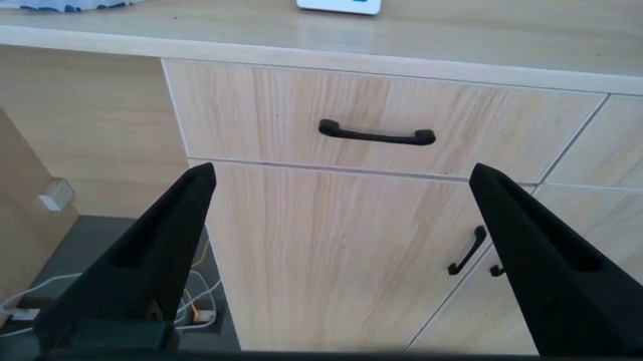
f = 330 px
Depth-wise, point (x=424, y=228) or point (x=48, y=268): which comes first?

Point (x=424, y=228).

Out of point (x=414, y=151) and point (x=28, y=168), which is closer in?

Point (x=414, y=151).

Who's farther from the camera here, point (x=60, y=260) or point (x=309, y=117)?

Point (x=60, y=260).

Length of the straight line joining point (x=309, y=117) and point (x=519, y=90), in inches? A rough figure will do. Say it as you would aloud.

Nine inches.

Would you say point (x=519, y=90) sits under 20 inches away from the camera? (yes/no)

Yes.

Not the pixel distance, the real one: how far is point (x=424, y=228) from point (x=28, y=168), in inches? A rough figure will do. Say it as you would aloud.

Forty-seven inches.

